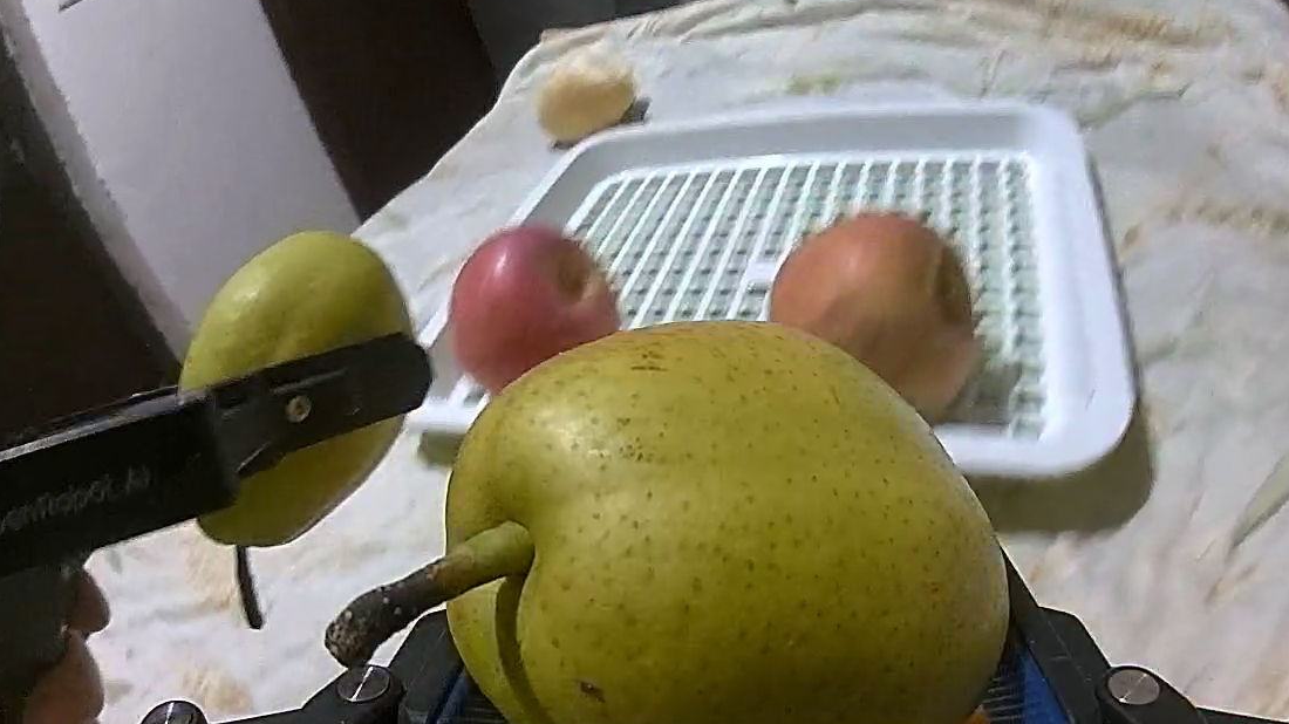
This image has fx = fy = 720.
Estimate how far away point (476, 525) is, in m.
0.08
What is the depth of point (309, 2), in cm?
145.0
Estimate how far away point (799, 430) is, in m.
0.08
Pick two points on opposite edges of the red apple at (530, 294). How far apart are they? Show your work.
Real size: about 6.8 cm
Endpoints: (450, 336), (594, 262)
Size in the image = sqrt((594 - 450)^2 + (336 - 262)^2) = 162 px
